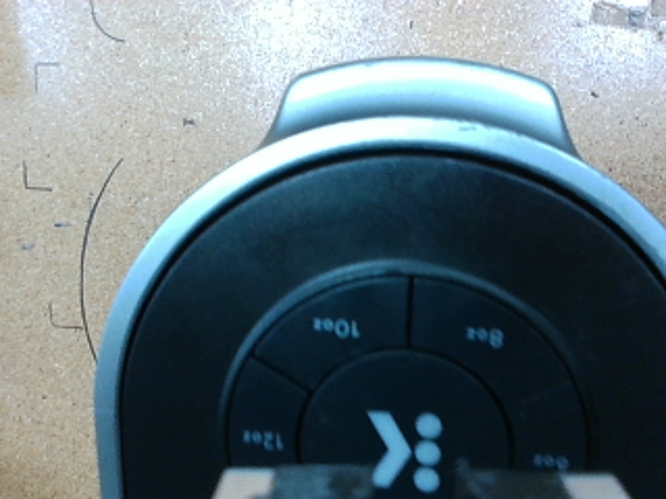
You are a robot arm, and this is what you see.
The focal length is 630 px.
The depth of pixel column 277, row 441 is 0.120m.
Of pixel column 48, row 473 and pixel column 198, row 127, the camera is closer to pixel column 198, row 127.
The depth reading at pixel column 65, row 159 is 0.436m.
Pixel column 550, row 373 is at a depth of 0.112m.
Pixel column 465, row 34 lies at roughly 0.394m from the camera.
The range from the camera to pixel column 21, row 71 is 0.427m.
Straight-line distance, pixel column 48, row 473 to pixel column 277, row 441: 0.449m.
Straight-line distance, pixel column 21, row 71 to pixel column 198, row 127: 0.124m.
